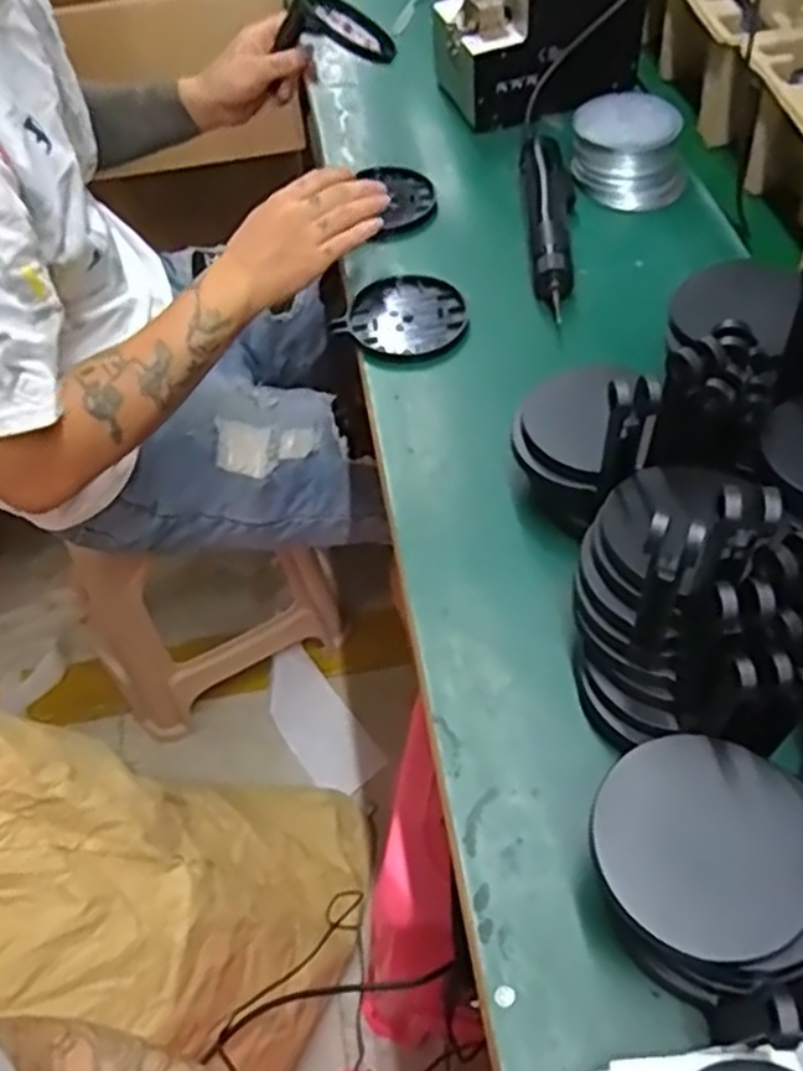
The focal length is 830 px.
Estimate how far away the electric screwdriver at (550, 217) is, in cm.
74.4
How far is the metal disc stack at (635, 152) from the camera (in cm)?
79.5
